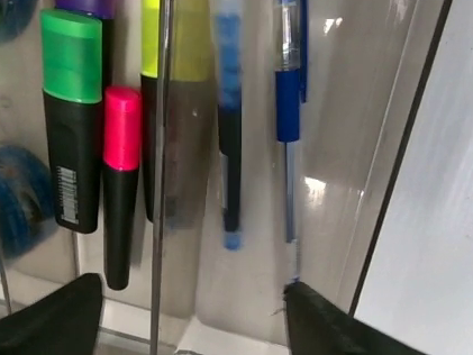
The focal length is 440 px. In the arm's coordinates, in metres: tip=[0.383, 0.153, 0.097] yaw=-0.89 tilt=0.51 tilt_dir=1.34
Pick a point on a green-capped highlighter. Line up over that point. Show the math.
Green-capped highlighter: pixel (71, 35)
Going straight down, the gripper lands at: (252, 199)
Error right in the picture ≈ -0.069 m
Error up in the picture ≈ 0.075 m
Picture right, in the arm's axes = (cos(yaw), sin(yaw)) = (cos(-0.89), sin(-0.89)) = (0.629, -0.777)
Picture up, in the arm's axes = (-sin(yaw), cos(yaw)) = (0.777, 0.629)
Move = error right × picture right + error up × picture up = -0.069 × (0.629, -0.777) + 0.075 × (0.777, 0.629) = (0.015, 0.101) m
Goal = tip + move = (0.383, 0.153) + (0.015, 0.101) = (0.398, 0.254) m
Distance to move = √(0.015² + 0.101²) = 0.102 m
Lined up before moving (within 0.02 m)? 0.102 ≥ 0.02, so no
